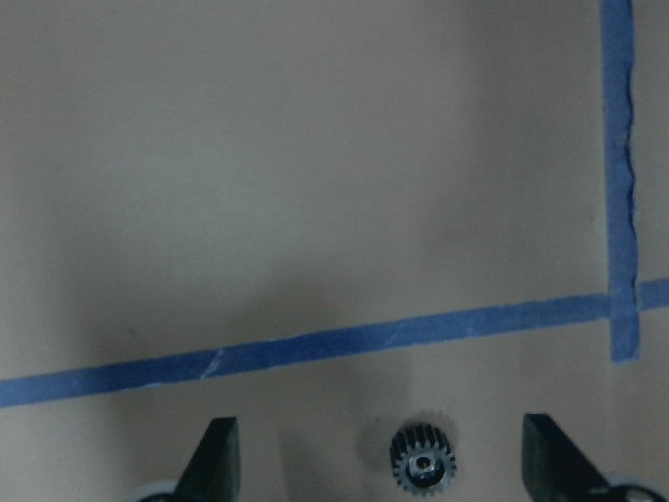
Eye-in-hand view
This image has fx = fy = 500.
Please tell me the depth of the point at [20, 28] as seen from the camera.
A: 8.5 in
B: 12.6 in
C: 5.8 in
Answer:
C: 5.8 in
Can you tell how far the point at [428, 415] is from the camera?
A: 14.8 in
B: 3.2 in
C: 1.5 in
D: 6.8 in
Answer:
D: 6.8 in
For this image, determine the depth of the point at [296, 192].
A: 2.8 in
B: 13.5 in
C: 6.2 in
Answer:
C: 6.2 in
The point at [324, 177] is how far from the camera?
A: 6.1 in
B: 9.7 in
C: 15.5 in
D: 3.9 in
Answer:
A: 6.1 in
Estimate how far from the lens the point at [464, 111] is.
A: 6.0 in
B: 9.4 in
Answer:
A: 6.0 in
